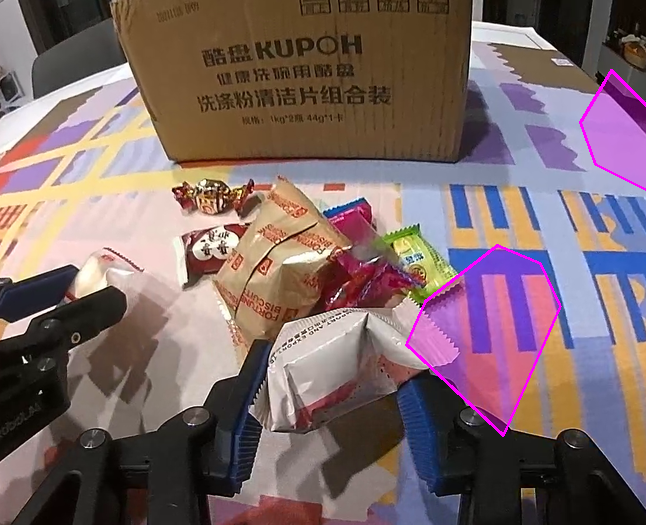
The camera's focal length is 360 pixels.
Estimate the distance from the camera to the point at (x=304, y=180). 24.1 centimeters
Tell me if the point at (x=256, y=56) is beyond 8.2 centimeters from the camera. yep
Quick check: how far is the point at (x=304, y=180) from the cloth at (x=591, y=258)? 19.2 centimeters
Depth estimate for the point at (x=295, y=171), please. 24.8 centimeters
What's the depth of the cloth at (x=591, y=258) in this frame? 16.8 centimeters
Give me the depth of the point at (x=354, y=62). 18.4 centimeters
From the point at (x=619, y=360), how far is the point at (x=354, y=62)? 21.7 centimeters
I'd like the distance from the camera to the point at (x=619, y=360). 13.0 centimeters
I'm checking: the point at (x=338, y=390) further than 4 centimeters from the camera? yep
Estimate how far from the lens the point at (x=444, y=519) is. 10.7 centimeters
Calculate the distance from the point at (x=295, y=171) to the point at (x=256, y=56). 8.7 centimeters
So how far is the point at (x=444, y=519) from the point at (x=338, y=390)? 8.0 centimeters
